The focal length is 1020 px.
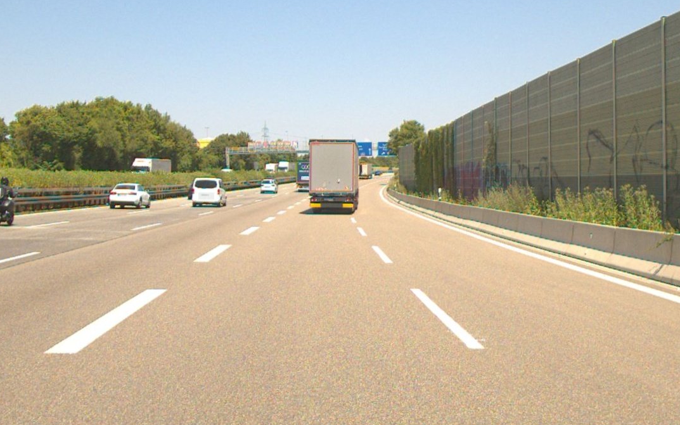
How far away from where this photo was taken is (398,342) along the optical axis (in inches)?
410

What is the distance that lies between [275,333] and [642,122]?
17.4m

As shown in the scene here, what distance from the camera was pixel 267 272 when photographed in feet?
61.8

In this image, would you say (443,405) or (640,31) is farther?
(640,31)

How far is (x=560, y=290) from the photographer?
15905 millimetres

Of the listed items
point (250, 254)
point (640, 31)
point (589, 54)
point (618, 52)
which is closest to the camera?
point (250, 254)

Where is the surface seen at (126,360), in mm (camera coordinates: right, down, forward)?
(-1899, 1261, 9234)

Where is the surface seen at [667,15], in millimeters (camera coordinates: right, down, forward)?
(7748, -4448, 23840)

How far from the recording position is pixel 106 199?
191 feet

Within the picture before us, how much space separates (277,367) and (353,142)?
153 feet

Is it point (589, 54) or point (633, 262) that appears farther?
point (589, 54)

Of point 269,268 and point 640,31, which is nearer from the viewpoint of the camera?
point 269,268

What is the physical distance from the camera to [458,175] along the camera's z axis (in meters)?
62.5

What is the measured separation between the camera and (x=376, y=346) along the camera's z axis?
10170mm

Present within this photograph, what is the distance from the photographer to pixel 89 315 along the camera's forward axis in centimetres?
1260

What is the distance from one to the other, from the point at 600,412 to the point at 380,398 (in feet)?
5.21

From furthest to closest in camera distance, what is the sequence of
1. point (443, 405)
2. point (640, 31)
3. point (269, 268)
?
point (640, 31)
point (269, 268)
point (443, 405)

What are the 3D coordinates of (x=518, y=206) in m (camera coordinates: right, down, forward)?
(6.34, -0.18, 36.07)

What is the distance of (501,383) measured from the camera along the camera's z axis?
8264mm

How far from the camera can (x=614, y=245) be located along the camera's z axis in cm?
2187

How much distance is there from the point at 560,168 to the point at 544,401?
28.0 meters

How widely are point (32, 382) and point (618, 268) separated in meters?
14.5

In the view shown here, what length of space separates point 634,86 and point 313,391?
20.6 metres
